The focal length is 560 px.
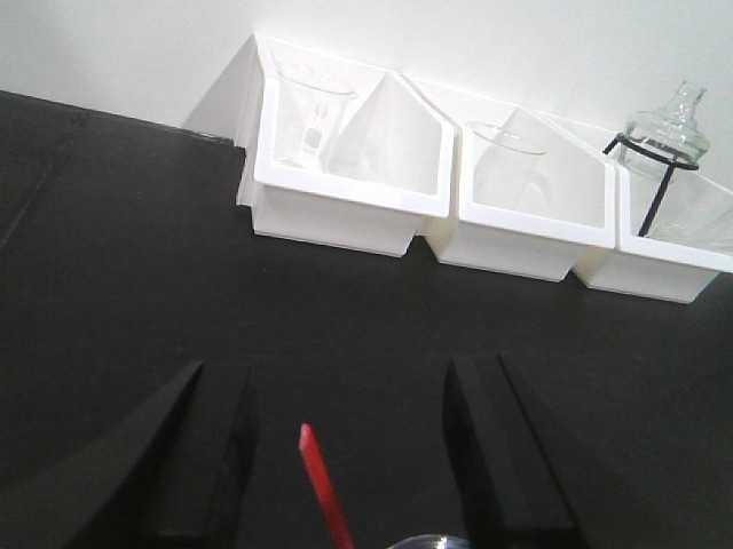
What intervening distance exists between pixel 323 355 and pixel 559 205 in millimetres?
309

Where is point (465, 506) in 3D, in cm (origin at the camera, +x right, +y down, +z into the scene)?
(1.9, 4.3, 9.5)

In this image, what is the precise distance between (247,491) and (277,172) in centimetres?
21.8

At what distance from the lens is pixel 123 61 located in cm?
54.4

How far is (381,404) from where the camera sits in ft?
1.04

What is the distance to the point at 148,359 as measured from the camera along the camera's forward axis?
29.4cm

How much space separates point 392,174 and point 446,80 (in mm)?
176

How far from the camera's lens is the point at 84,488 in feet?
0.23

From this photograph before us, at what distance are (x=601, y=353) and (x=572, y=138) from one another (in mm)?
226

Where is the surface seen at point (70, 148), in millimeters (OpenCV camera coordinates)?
(-236, -85, 473)

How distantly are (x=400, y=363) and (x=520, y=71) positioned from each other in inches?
16.62

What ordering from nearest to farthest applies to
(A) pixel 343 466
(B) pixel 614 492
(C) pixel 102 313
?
(B) pixel 614 492 < (A) pixel 343 466 < (C) pixel 102 313

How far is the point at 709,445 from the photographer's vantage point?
0.38 metres

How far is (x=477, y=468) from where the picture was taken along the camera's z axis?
8.6 cm

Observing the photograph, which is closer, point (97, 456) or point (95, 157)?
point (97, 456)

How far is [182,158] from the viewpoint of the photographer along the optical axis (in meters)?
0.52

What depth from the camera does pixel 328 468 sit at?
0.27 metres

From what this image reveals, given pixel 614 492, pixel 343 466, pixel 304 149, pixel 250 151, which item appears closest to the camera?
pixel 614 492

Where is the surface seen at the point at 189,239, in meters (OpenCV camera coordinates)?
(-0.118, -0.007, 0.405)

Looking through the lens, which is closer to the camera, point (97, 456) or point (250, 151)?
point (97, 456)

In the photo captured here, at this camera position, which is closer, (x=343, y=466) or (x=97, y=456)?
(x=97, y=456)

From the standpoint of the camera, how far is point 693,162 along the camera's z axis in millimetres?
539

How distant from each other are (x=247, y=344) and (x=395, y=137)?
0.902 ft
